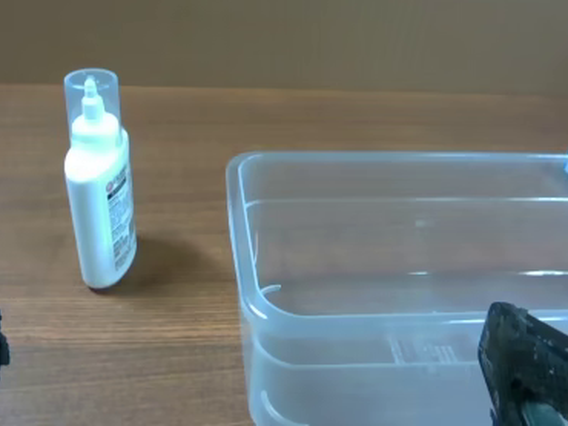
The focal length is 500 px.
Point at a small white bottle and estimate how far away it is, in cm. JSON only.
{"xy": [99, 203], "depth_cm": 29.1}
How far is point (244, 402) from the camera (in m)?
0.27
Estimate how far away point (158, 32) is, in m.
0.59
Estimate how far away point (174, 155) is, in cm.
48.4
